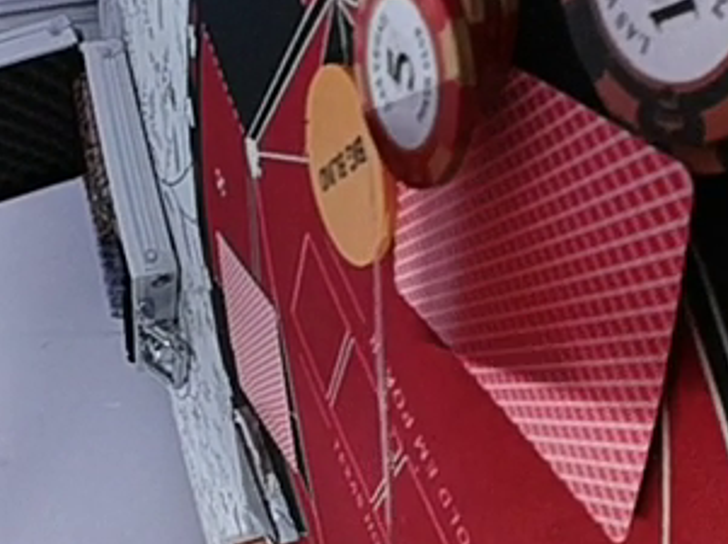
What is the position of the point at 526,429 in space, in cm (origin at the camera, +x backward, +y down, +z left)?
(-14.4, 2.8, -2.9)

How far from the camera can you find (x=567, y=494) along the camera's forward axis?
0.456ft

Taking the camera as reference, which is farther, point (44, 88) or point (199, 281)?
point (44, 88)

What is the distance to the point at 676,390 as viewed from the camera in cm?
10.7

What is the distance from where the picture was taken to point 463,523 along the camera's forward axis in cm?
18.5

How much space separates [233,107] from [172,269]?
26.2 centimetres

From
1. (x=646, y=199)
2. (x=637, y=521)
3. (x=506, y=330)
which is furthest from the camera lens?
(x=506, y=330)

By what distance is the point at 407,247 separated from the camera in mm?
178

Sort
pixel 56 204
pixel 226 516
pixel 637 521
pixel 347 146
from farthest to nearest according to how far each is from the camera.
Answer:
1. pixel 56 204
2. pixel 226 516
3. pixel 347 146
4. pixel 637 521

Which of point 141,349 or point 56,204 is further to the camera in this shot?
point 56,204

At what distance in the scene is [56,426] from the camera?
84.8 centimetres

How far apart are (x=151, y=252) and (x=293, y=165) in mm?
317

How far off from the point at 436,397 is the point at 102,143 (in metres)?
0.44

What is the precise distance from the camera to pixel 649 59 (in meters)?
0.09

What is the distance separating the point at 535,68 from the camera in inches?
4.71

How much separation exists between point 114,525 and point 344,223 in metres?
0.79

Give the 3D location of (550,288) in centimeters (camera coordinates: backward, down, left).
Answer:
(-12.8, 0.3, -2.9)

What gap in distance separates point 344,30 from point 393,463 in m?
0.11

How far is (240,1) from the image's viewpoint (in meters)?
0.26

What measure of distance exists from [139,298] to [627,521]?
476mm

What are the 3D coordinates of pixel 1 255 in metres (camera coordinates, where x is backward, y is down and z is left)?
(-0.818, -0.011, 0.384)

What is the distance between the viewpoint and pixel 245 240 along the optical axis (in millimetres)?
327

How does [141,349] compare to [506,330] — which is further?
[141,349]
